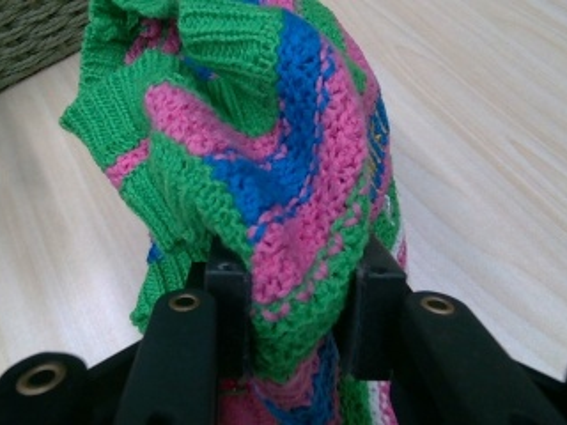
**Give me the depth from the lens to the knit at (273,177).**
8.5 cm.

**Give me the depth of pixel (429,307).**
7.3 cm.

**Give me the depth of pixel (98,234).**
23.1 cm.

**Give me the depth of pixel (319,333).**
7.8 cm.

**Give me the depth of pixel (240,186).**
8.0 cm.

